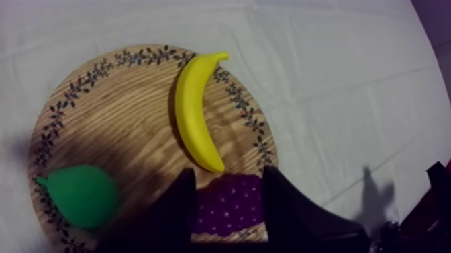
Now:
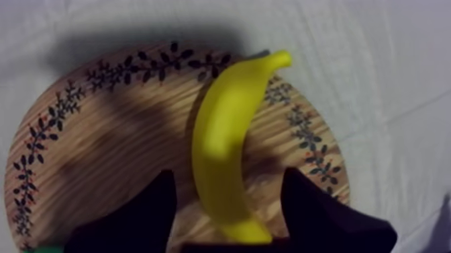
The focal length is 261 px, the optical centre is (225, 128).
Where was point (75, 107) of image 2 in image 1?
[105, 73]
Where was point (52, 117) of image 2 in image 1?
[88, 78]
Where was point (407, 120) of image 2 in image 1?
[312, 102]
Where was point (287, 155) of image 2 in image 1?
[229, 112]
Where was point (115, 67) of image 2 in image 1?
[133, 54]
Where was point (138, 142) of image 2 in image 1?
[140, 98]
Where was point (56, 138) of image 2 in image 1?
[87, 91]
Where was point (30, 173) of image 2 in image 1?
[61, 114]
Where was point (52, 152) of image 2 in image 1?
[83, 100]
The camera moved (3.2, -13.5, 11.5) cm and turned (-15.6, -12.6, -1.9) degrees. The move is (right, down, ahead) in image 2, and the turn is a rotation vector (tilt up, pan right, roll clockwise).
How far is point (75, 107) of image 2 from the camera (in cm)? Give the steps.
In image 1: (105, 73)
Lens distortion: too large to triangulate
Depth ≈ 17.2 cm
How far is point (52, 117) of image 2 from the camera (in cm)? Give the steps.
In image 1: (88, 78)
Lens distortion: too large to triangulate
Depth ≈ 16.8 cm
